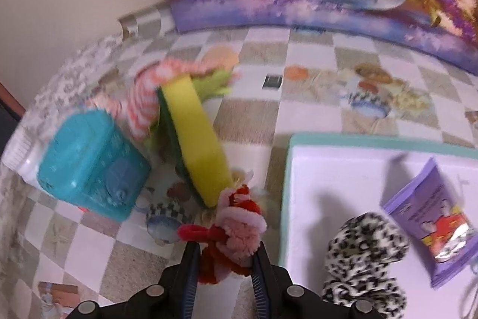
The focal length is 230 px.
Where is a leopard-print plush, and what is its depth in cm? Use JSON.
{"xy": [368, 243], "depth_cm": 12.1}
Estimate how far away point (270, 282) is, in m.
0.082
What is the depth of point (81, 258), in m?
0.213
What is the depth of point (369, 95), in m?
0.205
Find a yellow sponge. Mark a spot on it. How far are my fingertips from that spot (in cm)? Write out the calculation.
Where the fingertips would meet: pixel (223, 250), depth ≈ 12.9 cm
Yellow sponge: pixel (202, 164), depth ≈ 13.6 cm
Forward = object depth − fingertip depth = 13.6 − 12.9 = 0.7 cm
Right of the fingertips ≈ -1.3 cm
Down from the fingertips ≈ -5.0 cm
Straight-line distance = √(forward² + right² + down²) = √(0.7² + (-1.3)² + (-5.0)²) = 5.2 cm
